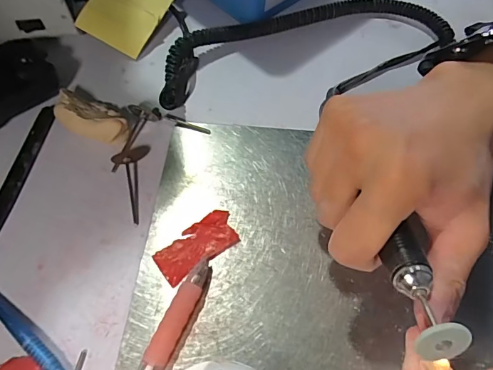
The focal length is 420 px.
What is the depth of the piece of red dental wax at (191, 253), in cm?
24.1
